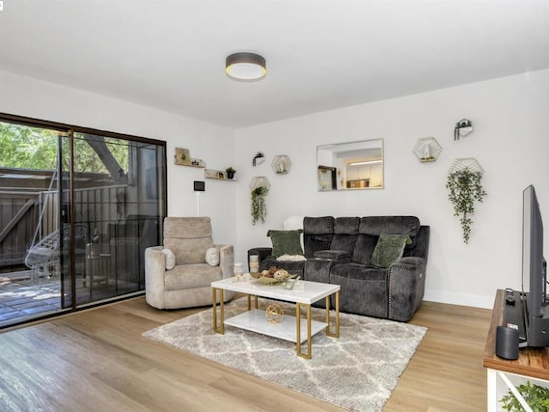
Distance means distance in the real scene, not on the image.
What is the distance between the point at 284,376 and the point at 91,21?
110 inches

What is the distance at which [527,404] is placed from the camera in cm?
133

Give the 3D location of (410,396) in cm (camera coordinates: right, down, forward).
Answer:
(79, 110, 199)

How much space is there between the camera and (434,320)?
10.8ft

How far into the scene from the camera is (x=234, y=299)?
415cm

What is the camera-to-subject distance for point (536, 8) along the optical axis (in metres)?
2.35

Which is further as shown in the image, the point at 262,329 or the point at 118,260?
the point at 118,260

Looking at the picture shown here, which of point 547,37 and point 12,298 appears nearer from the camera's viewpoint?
point 547,37

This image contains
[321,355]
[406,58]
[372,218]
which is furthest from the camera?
[372,218]

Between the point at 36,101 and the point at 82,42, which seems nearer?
the point at 82,42

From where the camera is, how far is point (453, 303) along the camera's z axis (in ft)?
12.6

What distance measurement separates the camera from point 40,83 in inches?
141

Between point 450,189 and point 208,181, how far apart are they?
3375 millimetres

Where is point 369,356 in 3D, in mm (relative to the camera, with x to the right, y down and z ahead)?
(689, 1094, 2493)

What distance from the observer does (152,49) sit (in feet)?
9.60

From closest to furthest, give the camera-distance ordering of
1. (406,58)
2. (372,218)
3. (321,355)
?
(321,355)
(406,58)
(372,218)

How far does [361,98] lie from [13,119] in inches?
148

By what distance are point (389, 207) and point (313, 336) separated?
2.11 metres

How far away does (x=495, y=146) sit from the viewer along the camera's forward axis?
11.9 feet

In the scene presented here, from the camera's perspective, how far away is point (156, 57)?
308cm

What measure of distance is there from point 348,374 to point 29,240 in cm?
340

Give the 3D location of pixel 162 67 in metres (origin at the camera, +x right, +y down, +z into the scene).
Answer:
(-1.06, -1.32, 3.28)

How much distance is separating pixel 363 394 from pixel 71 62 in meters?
3.56
